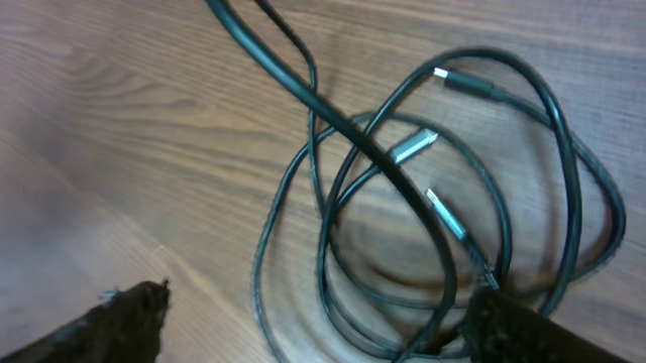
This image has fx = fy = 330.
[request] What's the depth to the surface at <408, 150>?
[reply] 0.182 meters
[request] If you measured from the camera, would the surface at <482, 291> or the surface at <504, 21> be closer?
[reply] The surface at <482, 291>
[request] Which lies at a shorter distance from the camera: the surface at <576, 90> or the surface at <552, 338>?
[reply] The surface at <552, 338>
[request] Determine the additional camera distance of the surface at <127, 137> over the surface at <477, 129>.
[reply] 0.120 meters
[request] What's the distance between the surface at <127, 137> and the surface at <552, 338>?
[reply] 0.321 meters
